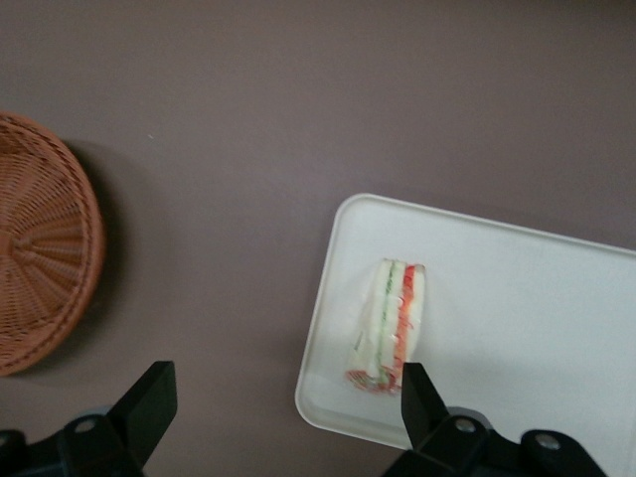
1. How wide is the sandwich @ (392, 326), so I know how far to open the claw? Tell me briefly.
Somewhere near 2.5 in.
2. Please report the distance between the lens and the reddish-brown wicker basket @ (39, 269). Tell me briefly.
Somewhere near 17.7 in.
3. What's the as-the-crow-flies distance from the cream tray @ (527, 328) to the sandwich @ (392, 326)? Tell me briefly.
Just about 5.9 in.
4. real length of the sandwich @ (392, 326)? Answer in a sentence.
It comes to about 5.7 in.
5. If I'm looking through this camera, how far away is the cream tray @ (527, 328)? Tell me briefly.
Around 16.4 in.
